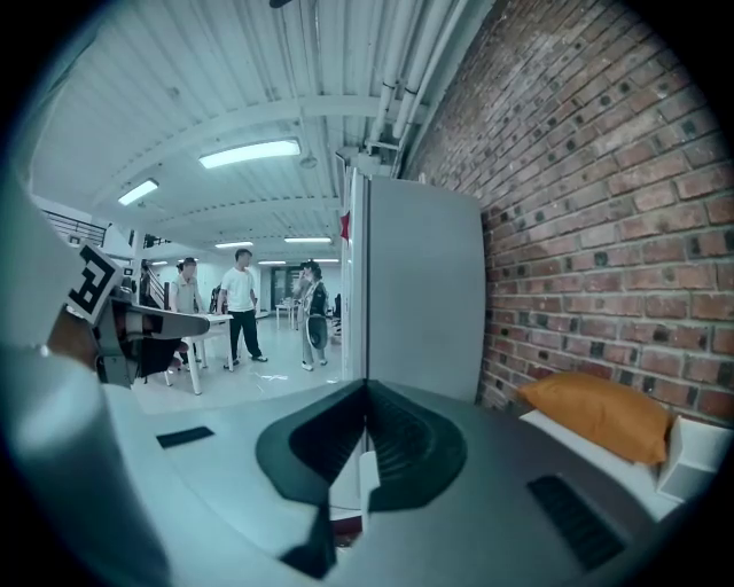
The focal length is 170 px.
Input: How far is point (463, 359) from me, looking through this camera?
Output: around 2.1 feet
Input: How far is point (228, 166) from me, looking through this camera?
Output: around 5.8 feet
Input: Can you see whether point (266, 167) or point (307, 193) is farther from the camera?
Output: point (307, 193)
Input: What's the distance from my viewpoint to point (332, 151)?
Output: around 6.2 feet
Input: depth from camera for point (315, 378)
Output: around 6.8 feet
